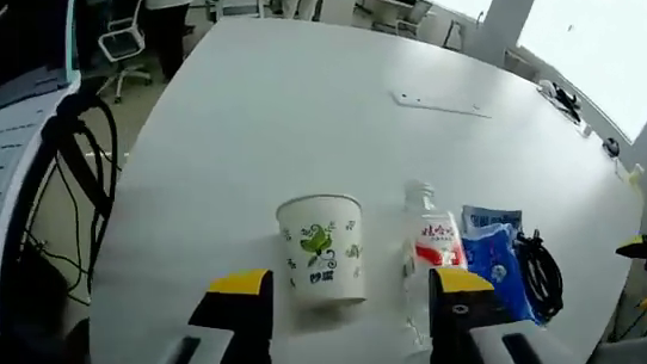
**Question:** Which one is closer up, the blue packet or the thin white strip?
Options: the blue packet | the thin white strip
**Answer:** the blue packet

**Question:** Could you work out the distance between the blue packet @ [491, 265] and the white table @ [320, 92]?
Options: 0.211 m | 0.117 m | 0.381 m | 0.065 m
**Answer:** 0.381 m

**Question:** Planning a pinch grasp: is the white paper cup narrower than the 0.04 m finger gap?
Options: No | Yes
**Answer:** No

